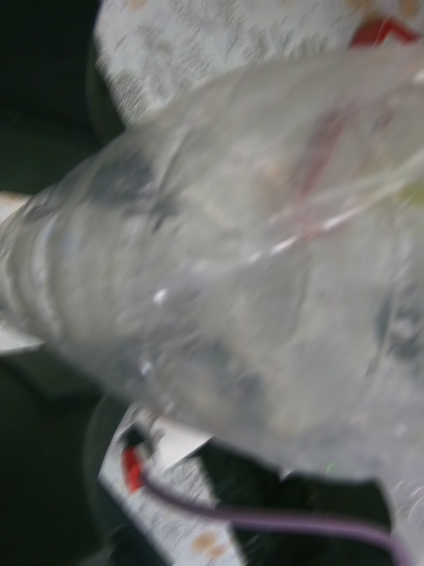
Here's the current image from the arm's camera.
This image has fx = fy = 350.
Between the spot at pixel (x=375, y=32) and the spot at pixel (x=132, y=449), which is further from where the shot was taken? I think the spot at pixel (x=375, y=32).
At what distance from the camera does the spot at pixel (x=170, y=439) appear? Depth: 8.7 in.
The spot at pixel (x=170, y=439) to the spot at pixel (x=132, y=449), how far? I get 0.9 in.
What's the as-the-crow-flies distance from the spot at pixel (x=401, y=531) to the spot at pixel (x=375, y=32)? They're about 21.3 in apart.
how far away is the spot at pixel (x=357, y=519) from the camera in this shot Roughly 7.5 in from the viewpoint.
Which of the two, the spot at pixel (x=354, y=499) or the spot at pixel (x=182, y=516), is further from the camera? Looks like the spot at pixel (x=182, y=516).
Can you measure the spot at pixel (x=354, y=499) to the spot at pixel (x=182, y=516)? That's roughly 15.9 in.
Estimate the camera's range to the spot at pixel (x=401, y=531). 16.5 in from the camera.
